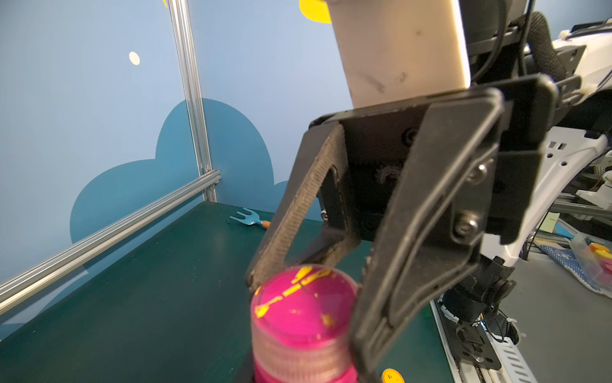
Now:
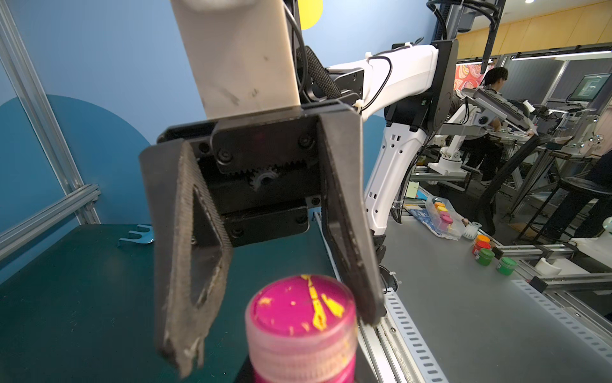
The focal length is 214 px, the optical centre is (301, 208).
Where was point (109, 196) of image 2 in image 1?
[226, 181]
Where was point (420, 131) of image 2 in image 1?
[602, 138]
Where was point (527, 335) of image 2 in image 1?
out of view
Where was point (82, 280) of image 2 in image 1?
[202, 243]
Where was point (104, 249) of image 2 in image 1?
[218, 223]
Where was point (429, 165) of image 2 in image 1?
[579, 193]
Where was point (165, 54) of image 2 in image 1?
[288, 62]
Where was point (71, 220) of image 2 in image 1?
[199, 196]
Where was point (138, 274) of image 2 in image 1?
[240, 248]
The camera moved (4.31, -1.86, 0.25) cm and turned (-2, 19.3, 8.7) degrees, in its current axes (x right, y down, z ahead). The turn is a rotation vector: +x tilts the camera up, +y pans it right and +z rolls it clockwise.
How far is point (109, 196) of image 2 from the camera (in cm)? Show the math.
Same point in image 1: (226, 181)
Lens distortion: small
Without the rotation = (226, 181) rotated by (2, -19.3, -8.7) degrees = (125, 187)
Disparity in x = 125 - 109 = 16 px
Pixels from centre = 125 - 301 = -176 px
Depth = (focal length * move right - pixels from centre * move ahead) / disparity = (214 * 4.31 - (-176) * 0.25) / 16 = (922.34 - (-44)) / 16 = 966.34 / 16 = 60.4 cm
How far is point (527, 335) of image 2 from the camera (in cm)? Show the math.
Same point in image 1: out of view, so can't triangulate
Estimated depth: about 43.7 cm
